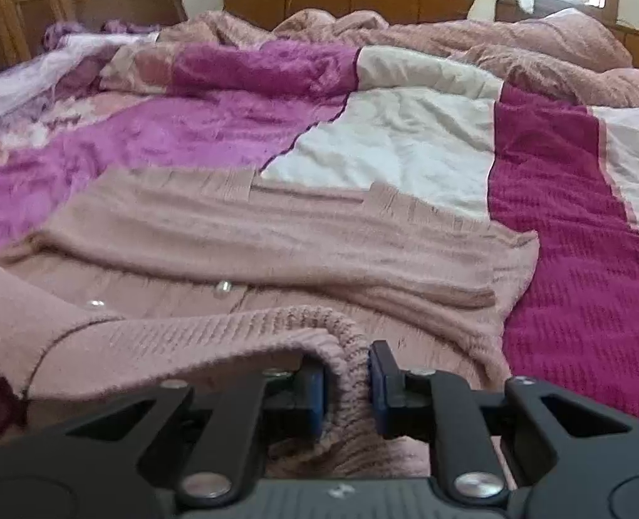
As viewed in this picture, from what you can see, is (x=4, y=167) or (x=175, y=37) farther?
(x=175, y=37)

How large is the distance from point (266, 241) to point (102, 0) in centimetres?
165.7

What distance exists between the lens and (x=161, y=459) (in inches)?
2.75

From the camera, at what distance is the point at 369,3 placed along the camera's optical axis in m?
2.25

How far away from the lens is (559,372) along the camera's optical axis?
0.28 meters

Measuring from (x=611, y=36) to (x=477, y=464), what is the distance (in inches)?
52.28

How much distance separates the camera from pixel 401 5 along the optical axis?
86.60 inches

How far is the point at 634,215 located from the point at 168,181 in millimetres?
557

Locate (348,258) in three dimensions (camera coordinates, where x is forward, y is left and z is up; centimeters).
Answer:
(36.8, -2.2, 0.1)

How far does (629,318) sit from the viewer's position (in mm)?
321

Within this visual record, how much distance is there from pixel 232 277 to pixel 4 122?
0.74 m

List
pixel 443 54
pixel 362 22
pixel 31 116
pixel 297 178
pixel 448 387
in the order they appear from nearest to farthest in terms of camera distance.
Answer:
pixel 448 387, pixel 297 178, pixel 31 116, pixel 443 54, pixel 362 22

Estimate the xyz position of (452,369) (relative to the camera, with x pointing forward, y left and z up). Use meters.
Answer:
(0.281, -0.084, -0.070)

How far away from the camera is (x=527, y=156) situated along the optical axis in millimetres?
644

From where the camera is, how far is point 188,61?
0.88 m

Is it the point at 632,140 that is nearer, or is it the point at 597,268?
the point at 597,268

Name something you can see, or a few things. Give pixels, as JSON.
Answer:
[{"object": "ribbed hem", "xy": [273, 335]}]

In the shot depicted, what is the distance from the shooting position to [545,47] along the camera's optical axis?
1.01m
